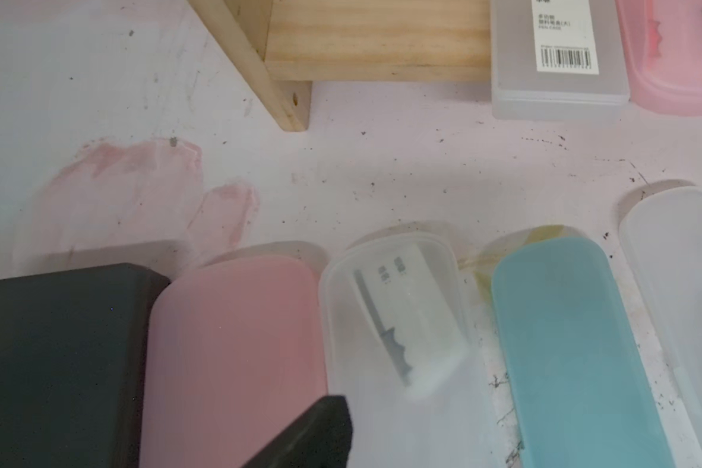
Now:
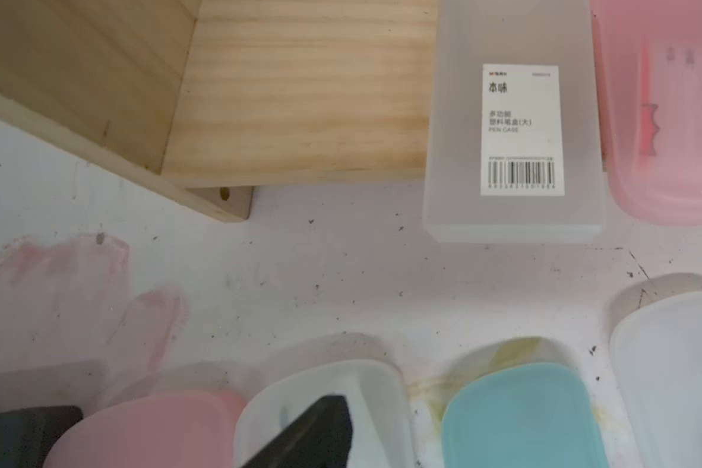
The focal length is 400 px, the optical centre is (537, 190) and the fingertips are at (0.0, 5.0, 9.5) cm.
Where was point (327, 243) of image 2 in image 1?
[378, 150]
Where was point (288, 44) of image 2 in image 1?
out of view
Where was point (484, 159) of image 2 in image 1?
[537, 46]
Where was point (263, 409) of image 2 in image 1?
[341, 268]
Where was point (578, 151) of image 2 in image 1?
[606, 44]
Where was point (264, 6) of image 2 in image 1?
out of view
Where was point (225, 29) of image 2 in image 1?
out of view
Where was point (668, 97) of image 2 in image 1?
[667, 16]
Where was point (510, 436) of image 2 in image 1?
[547, 291]
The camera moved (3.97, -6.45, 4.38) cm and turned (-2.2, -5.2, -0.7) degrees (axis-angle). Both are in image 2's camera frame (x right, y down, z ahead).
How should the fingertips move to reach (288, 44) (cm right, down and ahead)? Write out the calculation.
Same point in image 1: out of view, so can't triangulate
Depth by eye ~ 19.3 cm
Right of the camera ~ -12.0 cm
Down from the camera ~ -6.6 cm
From the fingertips = (right, down, depth) - fingertips = (-12.0, -6.6, 19.3) - (0.0, 5.0, 9.5) = (-12.0, -11.6, 9.8) cm
Is that point where the fingertips would close? no
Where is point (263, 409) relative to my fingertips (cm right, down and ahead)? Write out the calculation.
Same point in image 1: (341, 268)
Lens distortion: small
Without the rotation = (341, 268) rotated by (2.2, 5.2, 0.7) degrees = (385, 247)
Parallax in y = 247 - 409 = -162 px
Pixels from centre = 247 - 190 = 57 px
Depth = (focal length * move down - pixels from centre * move ahead) / parallax = (400 * (-6.45) - 57 * 4.38) / (-162) = (-2580 - 249.66) / (-162) = -2829.66 / (-162) = 17.5 cm
Right of the camera ~ -12.0 cm
Down from the camera ~ 9.0 cm
From the fingertips = (right, down, depth) - fingertips = (-12.0, 9.0, 17.5) - (0.0, 5.0, 9.5) = (-12.0, 4.0, 8.0) cm
Is that point where the fingertips would close? no
